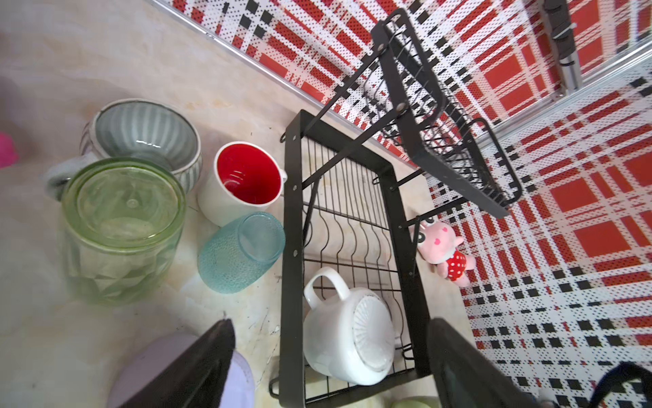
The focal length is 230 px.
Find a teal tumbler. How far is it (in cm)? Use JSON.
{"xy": [243, 250], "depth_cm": 22.0}
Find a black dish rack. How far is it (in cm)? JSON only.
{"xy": [347, 231], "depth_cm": 44.4}
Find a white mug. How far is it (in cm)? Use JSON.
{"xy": [347, 323], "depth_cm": 24.3}
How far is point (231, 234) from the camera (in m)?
0.23
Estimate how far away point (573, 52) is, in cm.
51.2
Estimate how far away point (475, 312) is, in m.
0.71
